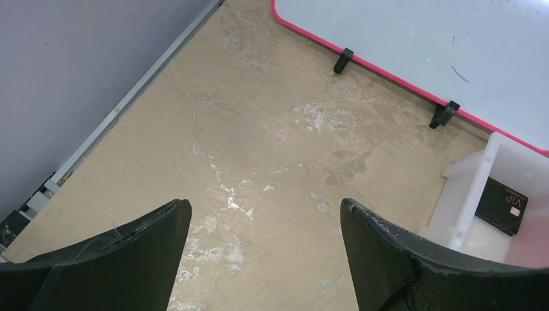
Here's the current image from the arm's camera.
I need to line up with the white bin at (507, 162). How far sideways? [m] Positive means left.
Answer: -0.268
Would the hand remain short of the white bin following a 0.06 metres forward move along its axis?
Answer: yes
Where does the black card sit, left or right, with respect to the gripper?
Answer: right
how much further forward from fingertips to the black card
[m]
Answer: 0.111
